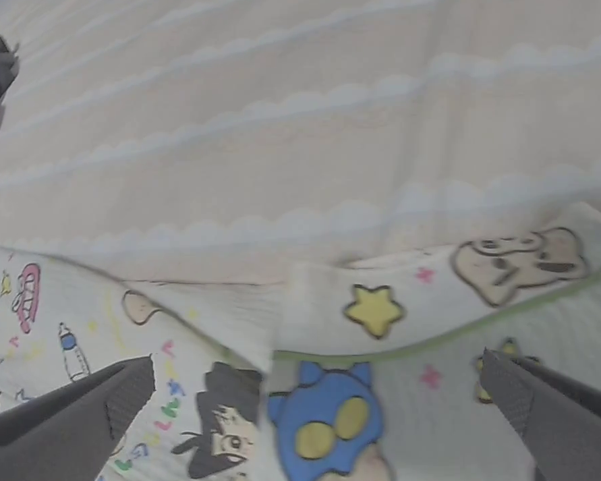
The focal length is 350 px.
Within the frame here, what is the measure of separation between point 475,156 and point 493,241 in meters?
0.04

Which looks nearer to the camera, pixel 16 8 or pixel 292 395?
pixel 292 395

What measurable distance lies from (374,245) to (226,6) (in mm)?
259

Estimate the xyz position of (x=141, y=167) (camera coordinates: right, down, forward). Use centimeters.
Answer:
(-11.6, -5.0, 23.6)

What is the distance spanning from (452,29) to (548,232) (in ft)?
0.45

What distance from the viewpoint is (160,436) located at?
0.16m

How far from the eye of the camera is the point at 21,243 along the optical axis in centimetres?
26.5

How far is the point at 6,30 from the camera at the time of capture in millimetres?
576

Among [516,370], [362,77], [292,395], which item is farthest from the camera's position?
[362,77]

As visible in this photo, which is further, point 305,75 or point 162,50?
point 162,50

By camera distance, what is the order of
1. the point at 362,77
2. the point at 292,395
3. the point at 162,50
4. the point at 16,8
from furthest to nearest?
the point at 16,8, the point at 162,50, the point at 362,77, the point at 292,395

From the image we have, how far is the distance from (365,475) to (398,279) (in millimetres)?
77

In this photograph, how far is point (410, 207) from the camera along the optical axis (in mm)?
161

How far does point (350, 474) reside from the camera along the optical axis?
10.4 centimetres

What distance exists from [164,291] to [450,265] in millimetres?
146

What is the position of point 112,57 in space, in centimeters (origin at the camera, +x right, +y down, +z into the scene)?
(-20.4, -18.8, 31.3)

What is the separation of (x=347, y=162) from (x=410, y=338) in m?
0.10

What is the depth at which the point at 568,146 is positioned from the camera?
14.1 cm

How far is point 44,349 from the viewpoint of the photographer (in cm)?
20.2

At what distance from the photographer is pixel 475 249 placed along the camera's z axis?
142mm

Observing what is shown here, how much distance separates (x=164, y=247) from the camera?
0.674ft

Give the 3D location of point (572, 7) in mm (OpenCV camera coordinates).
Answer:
(173, -140, 152)

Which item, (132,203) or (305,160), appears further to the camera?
(132,203)
